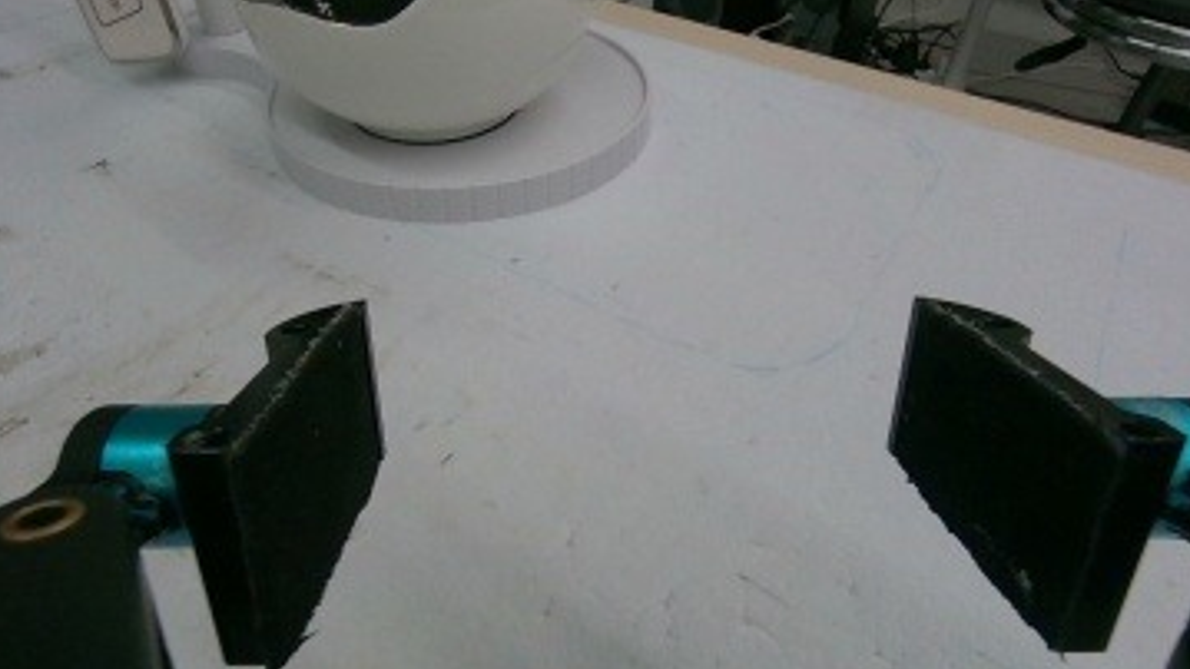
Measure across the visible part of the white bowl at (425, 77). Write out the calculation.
Real size ~ 10.7 cm
Opposite edges: (270, 64), (568, 64)
Size in pixels = 568 - 270 = 298 px
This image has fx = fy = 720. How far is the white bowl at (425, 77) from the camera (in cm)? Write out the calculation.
Distance = focal length * real size / size in pixels = 720 * 10.7 / 298 = 25.9 cm
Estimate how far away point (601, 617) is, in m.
0.167
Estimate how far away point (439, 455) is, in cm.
19.9
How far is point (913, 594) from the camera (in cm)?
17.2
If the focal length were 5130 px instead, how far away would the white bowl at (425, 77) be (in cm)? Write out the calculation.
Distance = focal length * real size / size in pixels = 5130 * 10.7 / 298 = 184.2 cm
